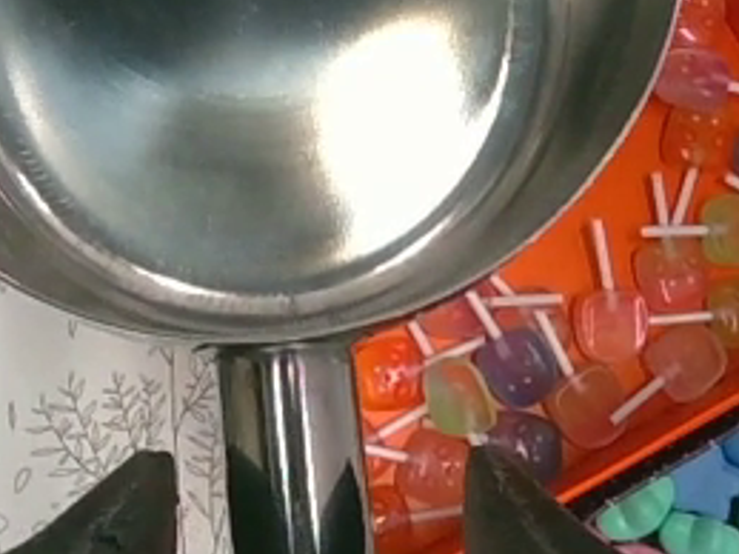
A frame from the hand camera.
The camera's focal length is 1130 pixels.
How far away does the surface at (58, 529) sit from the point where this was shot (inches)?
about 4.3 in
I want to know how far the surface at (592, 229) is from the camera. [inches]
about 13.0 in
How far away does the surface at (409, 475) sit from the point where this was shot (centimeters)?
about 31.5 cm
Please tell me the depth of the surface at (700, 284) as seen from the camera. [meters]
about 0.330 m
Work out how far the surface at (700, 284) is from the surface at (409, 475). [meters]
about 0.102 m
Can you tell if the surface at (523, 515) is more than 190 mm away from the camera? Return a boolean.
false
